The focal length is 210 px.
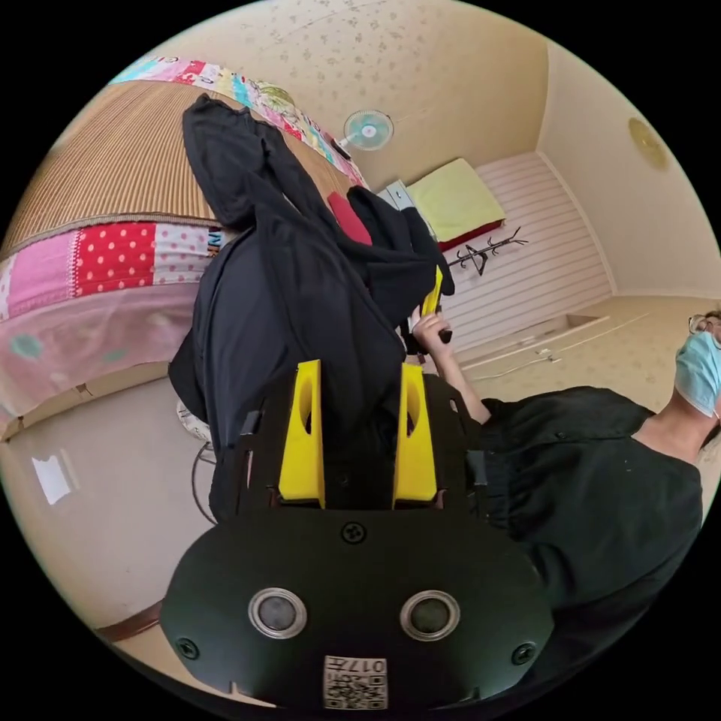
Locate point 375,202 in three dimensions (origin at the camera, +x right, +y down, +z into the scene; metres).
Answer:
(0.042, -0.723, 0.753)

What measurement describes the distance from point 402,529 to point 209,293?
38.7 centimetres

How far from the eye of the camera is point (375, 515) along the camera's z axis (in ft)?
0.163

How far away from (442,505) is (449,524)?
0.41 inches

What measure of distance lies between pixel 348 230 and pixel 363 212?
117 mm

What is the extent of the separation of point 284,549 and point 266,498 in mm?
21

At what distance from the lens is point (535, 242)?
2.046 meters

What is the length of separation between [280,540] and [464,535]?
4.9 centimetres

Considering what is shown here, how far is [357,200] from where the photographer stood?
0.785 m

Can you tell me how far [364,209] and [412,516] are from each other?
1058 mm

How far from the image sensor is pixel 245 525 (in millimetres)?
44

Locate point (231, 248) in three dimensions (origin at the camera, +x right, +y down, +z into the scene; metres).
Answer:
(-0.232, -0.209, 0.289)

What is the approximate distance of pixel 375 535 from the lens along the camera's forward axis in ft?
0.148

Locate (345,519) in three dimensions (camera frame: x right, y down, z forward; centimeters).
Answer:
(-0.5, 4.0, 4.9)

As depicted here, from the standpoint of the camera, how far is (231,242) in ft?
0.962

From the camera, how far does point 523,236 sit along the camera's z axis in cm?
210.0

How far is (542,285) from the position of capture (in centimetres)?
219.2

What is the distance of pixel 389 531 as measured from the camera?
0.151 feet
